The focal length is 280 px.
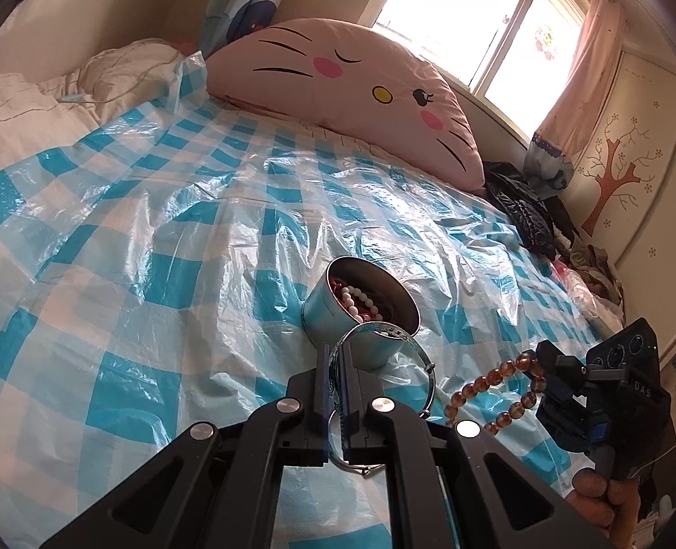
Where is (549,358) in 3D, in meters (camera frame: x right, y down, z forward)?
(0.135, 0.052, 0.132)

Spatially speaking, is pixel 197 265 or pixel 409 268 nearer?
pixel 197 265

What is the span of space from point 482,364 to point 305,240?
265mm

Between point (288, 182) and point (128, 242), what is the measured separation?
0.991 feet

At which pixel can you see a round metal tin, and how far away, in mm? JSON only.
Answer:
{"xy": [335, 309], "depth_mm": 207}

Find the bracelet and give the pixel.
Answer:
(494,392)

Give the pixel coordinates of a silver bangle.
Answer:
(414, 347)

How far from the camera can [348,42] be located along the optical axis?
670 mm

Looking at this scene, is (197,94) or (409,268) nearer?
(409,268)

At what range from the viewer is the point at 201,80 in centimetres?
50.0

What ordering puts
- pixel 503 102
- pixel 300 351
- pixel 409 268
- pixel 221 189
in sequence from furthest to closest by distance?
pixel 503 102 > pixel 409 268 > pixel 221 189 > pixel 300 351

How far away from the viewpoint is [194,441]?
54 millimetres

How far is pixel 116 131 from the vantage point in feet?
0.919

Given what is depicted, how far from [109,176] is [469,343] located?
0.485m

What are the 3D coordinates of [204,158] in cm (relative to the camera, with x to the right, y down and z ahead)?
(-22.1, -19.7, 39.9)

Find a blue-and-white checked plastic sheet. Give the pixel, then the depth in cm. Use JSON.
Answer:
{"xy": [150, 266], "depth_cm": 19.9}

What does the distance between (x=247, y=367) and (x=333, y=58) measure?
0.901 metres

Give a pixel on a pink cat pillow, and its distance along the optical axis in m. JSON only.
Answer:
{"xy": [353, 96], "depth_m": 0.748}

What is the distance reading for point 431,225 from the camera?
1.740 feet

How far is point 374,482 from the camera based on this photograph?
14.0 cm

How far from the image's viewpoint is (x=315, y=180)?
0.525 metres

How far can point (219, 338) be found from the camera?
176mm
